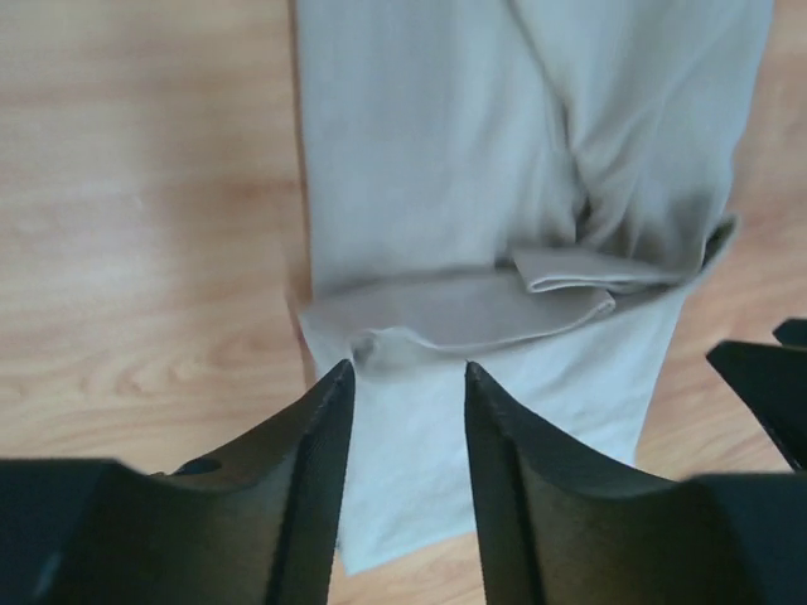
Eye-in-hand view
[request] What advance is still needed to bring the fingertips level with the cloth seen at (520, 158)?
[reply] 11.4 centimetres
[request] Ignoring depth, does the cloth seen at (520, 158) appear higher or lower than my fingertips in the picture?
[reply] higher
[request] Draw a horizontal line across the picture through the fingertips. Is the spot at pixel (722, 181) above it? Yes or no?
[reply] yes
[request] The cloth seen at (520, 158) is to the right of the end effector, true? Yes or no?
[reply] yes
